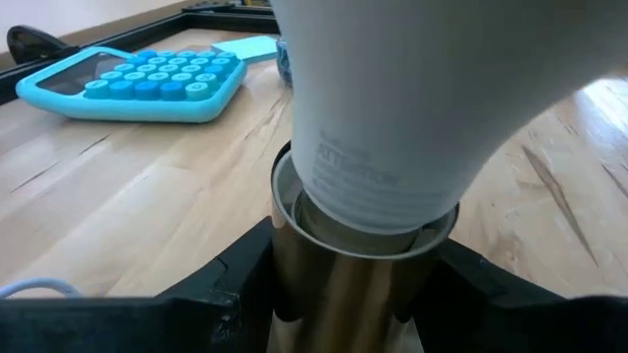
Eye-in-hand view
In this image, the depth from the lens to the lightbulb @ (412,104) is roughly 0.045 meters.
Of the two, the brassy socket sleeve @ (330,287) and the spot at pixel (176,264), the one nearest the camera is the brassy socket sleeve @ (330,287).
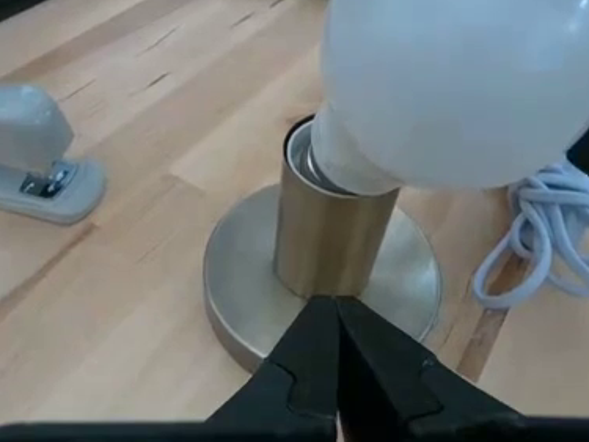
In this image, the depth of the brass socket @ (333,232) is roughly 0.157 meters.
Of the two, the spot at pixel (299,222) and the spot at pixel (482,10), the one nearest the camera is the spot at pixel (482,10).
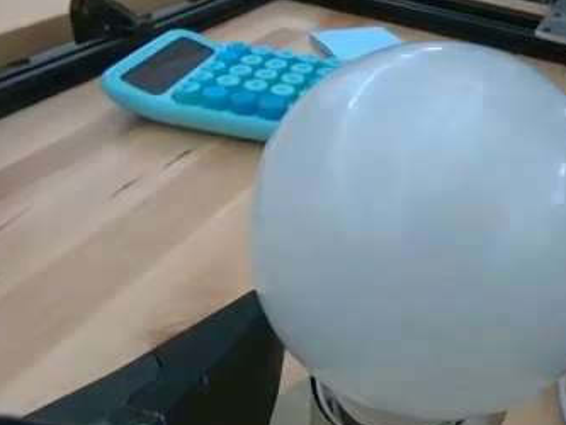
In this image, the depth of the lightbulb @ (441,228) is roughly 0.069 meters.
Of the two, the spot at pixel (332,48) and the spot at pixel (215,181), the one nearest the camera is the spot at pixel (215,181).
